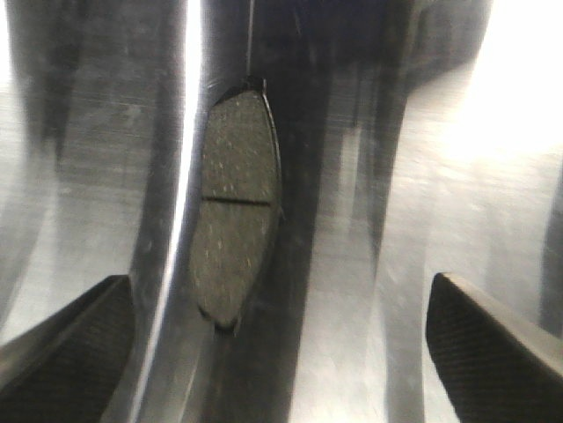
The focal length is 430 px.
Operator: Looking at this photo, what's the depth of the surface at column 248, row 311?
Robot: about 20.7 centimetres
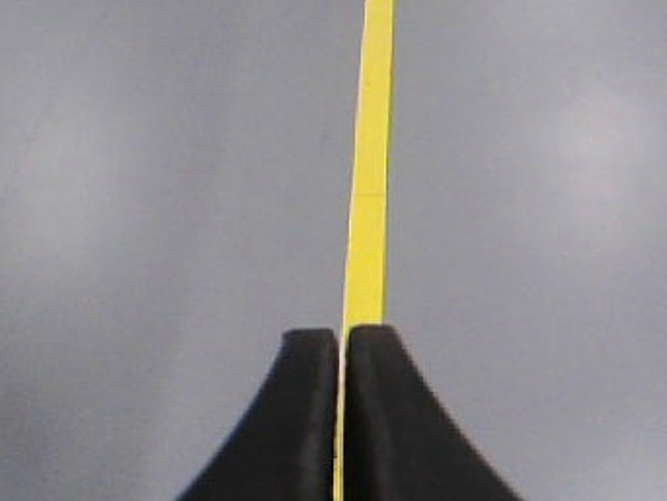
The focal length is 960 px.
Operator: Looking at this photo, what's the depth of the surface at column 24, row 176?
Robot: about 158.8 centimetres
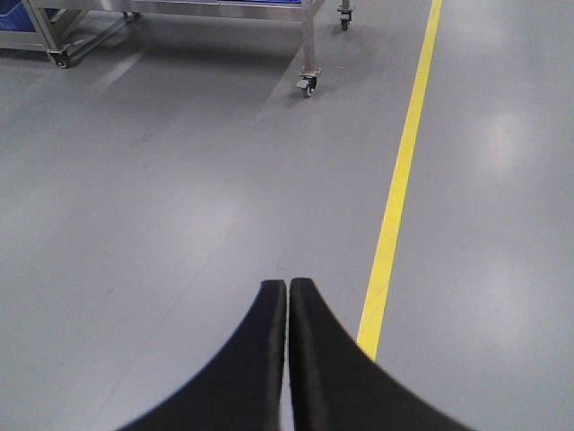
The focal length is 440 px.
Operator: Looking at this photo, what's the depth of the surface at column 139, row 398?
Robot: about 110.6 centimetres
